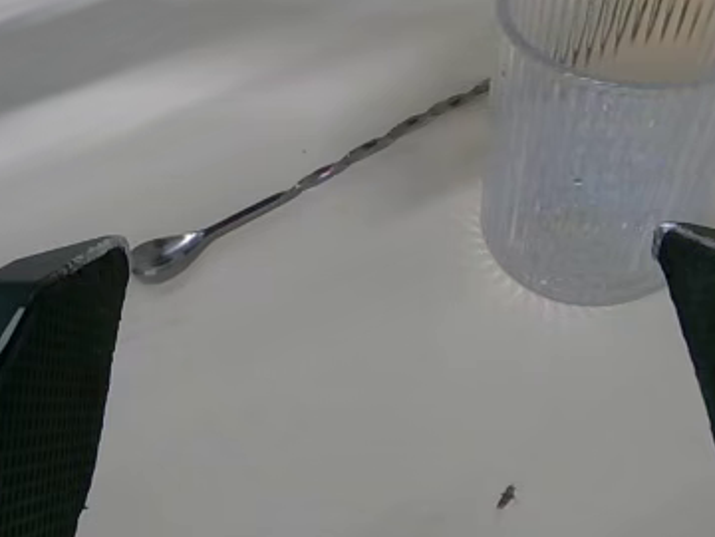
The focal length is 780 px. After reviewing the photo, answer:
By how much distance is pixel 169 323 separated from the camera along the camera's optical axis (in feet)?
0.846

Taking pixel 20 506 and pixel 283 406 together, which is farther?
pixel 283 406

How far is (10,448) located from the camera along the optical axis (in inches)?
2.64

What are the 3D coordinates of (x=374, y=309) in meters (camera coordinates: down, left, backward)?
(0.013, -0.005, -0.259)

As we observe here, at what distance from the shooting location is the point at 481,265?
267 mm

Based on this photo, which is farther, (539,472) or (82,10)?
(82,10)

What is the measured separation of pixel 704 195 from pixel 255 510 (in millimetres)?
156

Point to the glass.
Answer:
(618, 120)

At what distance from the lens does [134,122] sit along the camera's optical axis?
315mm

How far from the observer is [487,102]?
310 mm

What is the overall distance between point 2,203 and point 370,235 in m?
0.142

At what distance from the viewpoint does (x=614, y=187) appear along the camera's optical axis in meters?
0.210

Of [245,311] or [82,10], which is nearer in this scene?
[245,311]

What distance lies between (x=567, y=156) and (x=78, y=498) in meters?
0.159

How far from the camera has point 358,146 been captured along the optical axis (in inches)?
11.77

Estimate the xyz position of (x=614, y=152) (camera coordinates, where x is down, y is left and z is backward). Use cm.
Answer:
(-3.0, -6.5, -19.8)

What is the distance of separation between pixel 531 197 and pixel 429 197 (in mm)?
62

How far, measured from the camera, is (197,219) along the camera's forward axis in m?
0.283
